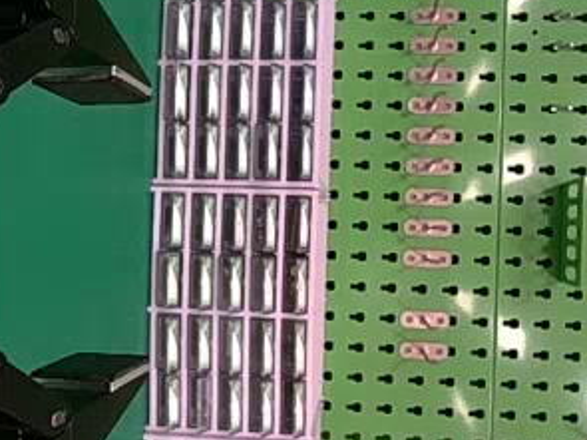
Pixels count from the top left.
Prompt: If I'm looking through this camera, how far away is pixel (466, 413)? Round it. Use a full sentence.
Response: The distance from the camera to pixel (466, 413) comes out to 66 cm.

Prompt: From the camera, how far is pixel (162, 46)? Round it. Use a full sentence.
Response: The range from the camera to pixel (162, 46) is 60 cm.

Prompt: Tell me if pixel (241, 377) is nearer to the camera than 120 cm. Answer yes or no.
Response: yes

